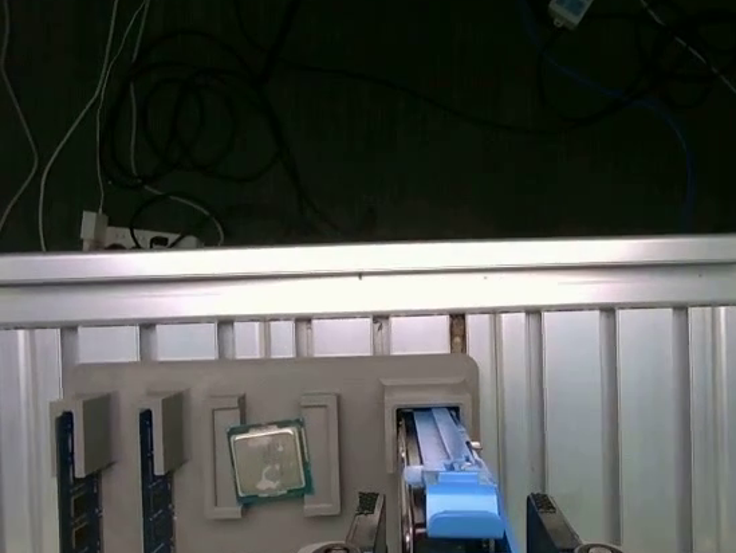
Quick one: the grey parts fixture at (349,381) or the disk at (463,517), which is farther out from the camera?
The grey parts fixture is the more distant one.

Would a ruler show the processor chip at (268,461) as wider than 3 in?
no

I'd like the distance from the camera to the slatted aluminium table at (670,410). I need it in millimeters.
Roughly 282 mm.

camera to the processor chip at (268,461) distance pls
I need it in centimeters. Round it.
I'd say 25 cm.

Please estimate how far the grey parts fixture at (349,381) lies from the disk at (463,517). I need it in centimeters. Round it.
My estimate is 15 cm.

